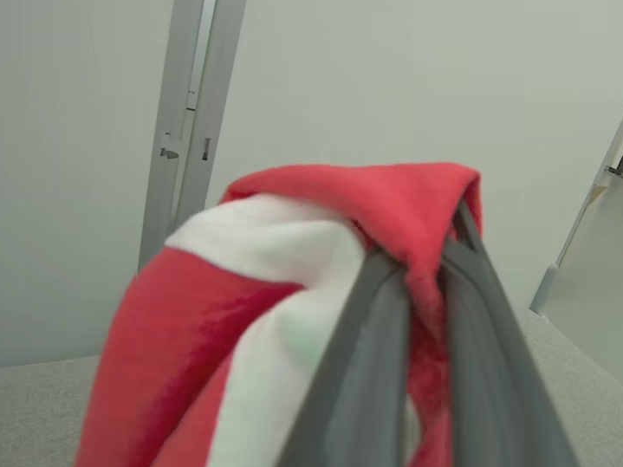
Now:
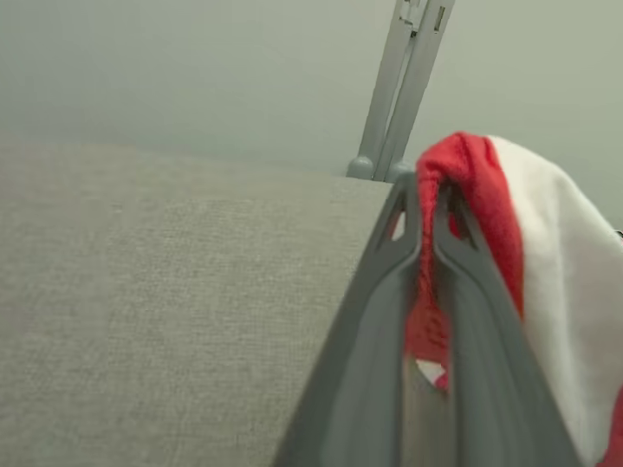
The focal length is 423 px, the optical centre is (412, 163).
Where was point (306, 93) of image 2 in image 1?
[66, 238]
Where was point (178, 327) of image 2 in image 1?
out of view
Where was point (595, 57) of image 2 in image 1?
[369, 159]
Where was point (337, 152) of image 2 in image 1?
[116, 288]
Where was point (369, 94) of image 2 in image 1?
[143, 227]
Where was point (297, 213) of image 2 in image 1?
[17, 446]
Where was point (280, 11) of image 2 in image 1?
[19, 164]
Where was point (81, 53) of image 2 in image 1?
out of view
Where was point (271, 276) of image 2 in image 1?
out of view
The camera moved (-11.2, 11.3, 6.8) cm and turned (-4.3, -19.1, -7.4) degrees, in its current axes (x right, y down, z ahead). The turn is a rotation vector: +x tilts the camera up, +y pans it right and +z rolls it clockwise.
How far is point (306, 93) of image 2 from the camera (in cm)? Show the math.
Match in image 1: (66, 238)
Lens distortion: too large to triangulate
Depth by eye ≈ 62.7 cm
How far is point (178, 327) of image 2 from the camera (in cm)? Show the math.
Match in image 1: out of view, so can't triangulate
Depth by eye ≈ 20.5 cm
